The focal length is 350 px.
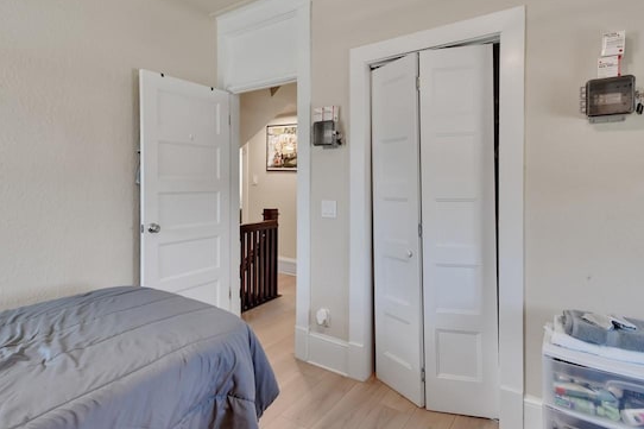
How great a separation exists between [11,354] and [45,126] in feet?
4.77

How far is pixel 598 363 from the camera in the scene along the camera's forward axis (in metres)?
1.28

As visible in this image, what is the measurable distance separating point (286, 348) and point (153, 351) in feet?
5.88

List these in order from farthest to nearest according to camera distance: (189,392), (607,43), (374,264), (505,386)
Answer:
(374,264) → (505,386) → (607,43) → (189,392)

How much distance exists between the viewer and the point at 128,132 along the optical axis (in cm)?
243

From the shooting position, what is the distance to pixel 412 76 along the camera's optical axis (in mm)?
2001

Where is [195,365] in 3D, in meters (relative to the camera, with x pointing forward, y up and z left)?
(1.17, -0.50, 0.42)

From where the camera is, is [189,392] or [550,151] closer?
[189,392]

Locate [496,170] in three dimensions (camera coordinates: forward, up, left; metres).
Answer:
(1.88, 0.24, -0.95)

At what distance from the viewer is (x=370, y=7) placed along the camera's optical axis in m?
2.21

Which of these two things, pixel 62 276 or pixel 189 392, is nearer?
pixel 189 392

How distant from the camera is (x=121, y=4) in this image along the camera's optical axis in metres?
2.35

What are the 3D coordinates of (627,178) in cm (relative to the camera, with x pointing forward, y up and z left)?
(152, 16, -134)

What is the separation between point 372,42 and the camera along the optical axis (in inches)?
86.6

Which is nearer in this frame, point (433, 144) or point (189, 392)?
point (189, 392)

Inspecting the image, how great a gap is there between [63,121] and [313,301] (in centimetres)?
198

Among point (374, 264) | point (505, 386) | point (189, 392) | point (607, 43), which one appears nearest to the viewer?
point (189, 392)

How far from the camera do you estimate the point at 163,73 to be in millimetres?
2603

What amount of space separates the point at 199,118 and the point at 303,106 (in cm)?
86

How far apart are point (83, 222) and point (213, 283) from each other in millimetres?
1040

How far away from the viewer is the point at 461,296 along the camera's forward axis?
1948 millimetres

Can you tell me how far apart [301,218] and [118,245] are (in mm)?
1279

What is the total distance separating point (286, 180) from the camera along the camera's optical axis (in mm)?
5108
